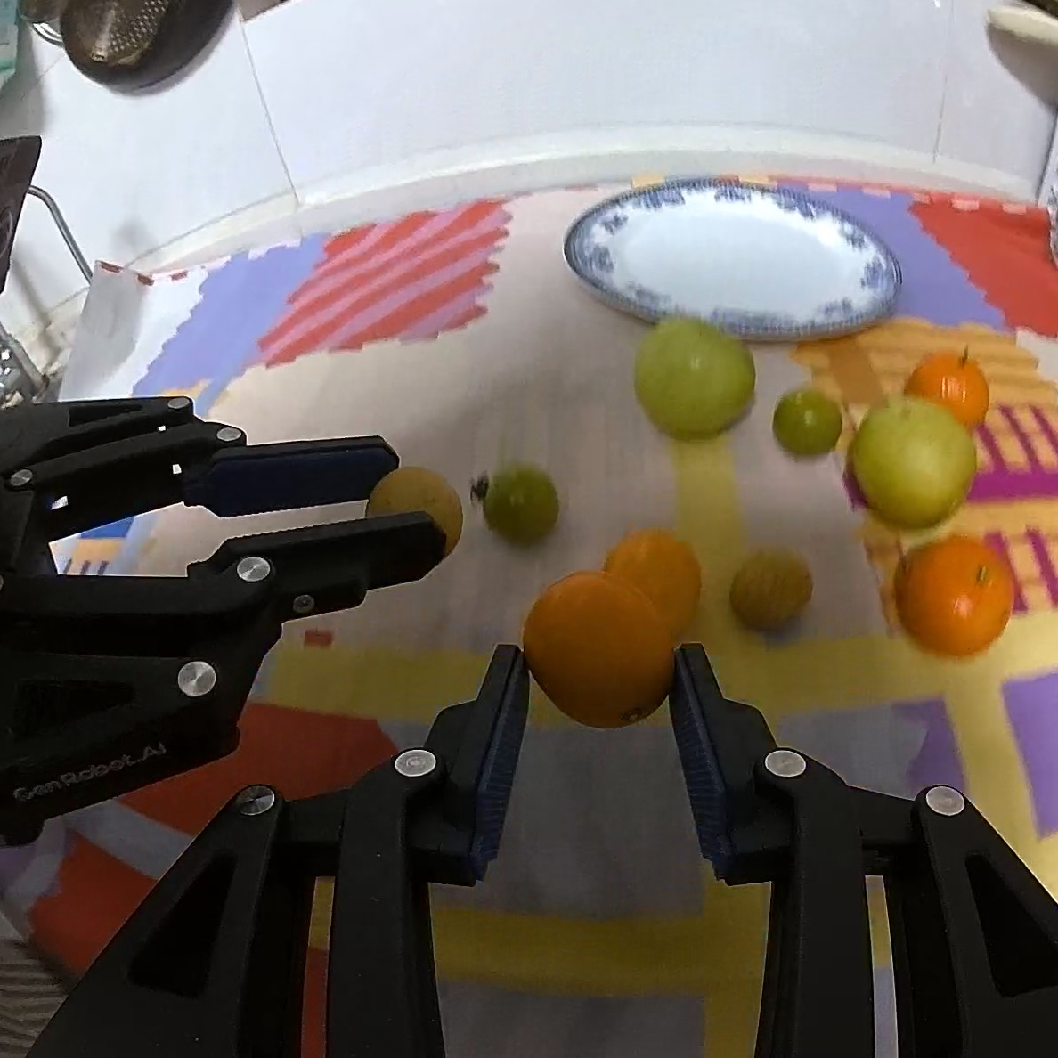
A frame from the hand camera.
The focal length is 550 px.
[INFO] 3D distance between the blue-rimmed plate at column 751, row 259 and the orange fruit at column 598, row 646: 12.0 inches
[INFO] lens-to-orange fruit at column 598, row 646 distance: 4.1 inches
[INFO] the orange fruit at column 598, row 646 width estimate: 1.1 inches
